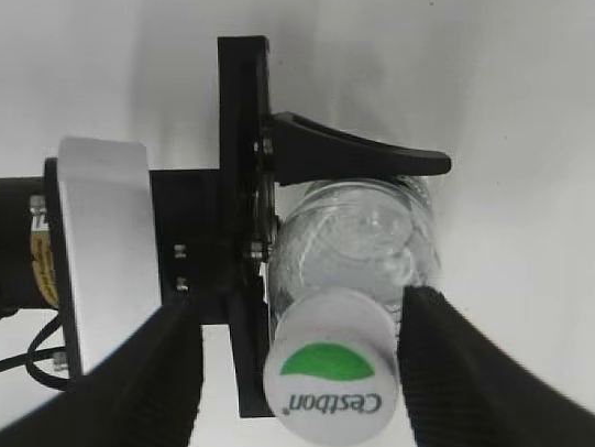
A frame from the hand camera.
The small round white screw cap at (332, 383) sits 12.4 centimeters from the camera.
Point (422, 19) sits 26.5 centimeters from the camera.
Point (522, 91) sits 26.3 centimeters from the camera.
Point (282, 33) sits 28.5 centimeters from the camera.
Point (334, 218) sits 18.3 centimeters from the camera.
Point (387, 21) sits 27.0 centimeters from the camera.
